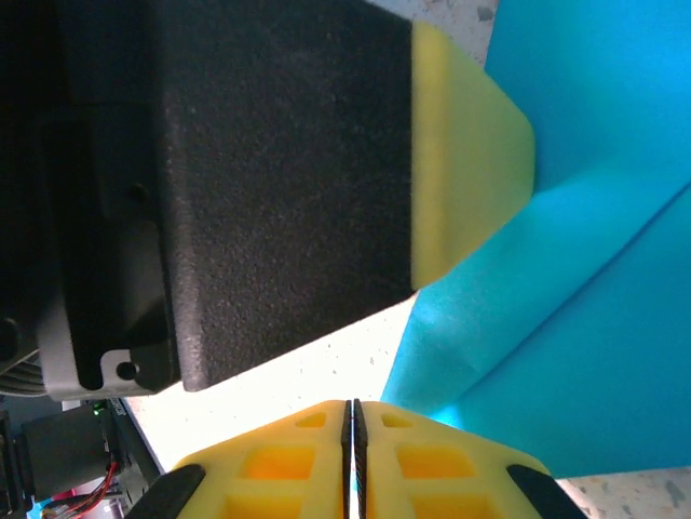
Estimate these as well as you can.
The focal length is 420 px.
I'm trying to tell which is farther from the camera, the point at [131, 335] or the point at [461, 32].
The point at [461, 32].
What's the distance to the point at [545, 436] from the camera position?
Roughly 8.8 centimetres.
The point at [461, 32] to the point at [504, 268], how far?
Roughly 5.2 centimetres.
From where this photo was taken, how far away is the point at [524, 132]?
Roughly 7.7 centimetres.
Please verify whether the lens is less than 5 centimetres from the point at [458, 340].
Nope.
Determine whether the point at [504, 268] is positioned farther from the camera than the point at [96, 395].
Yep.
